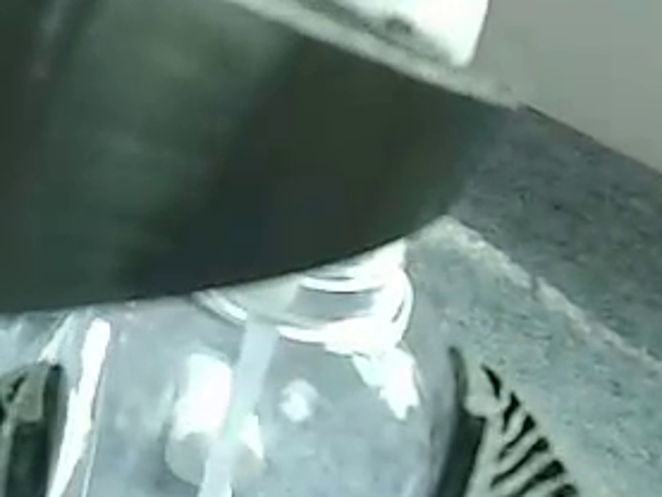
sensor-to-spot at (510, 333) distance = 35 cm
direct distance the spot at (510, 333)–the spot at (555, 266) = 5 cm
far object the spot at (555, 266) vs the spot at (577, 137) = The spot at (577, 137)
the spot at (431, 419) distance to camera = 12 cm
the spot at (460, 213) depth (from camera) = 39 cm
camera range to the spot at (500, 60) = 48 cm
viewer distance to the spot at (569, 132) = 47 cm
